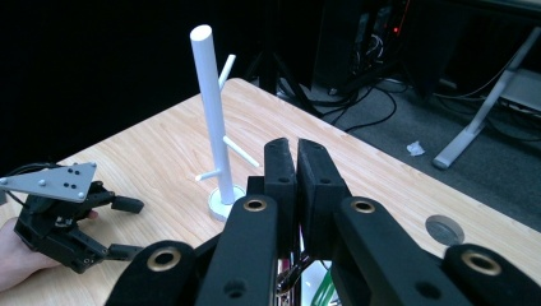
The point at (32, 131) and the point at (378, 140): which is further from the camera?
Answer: the point at (378, 140)
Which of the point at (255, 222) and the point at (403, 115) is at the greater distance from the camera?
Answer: the point at (403, 115)
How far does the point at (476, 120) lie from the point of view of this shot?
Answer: 1417 mm
